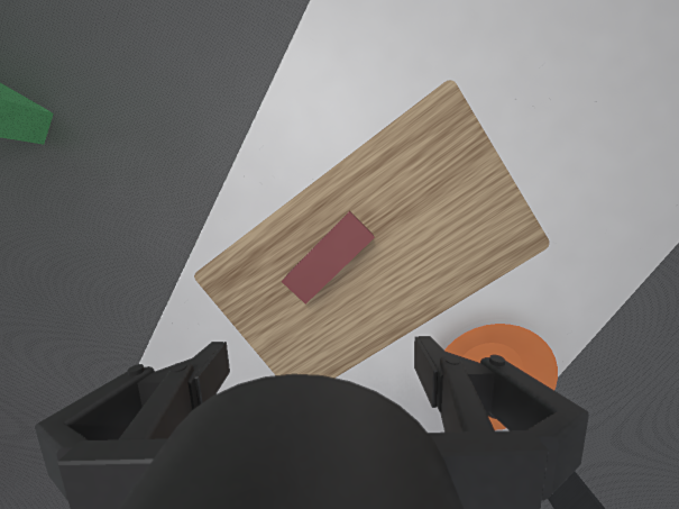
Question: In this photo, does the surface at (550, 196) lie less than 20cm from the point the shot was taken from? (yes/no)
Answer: no

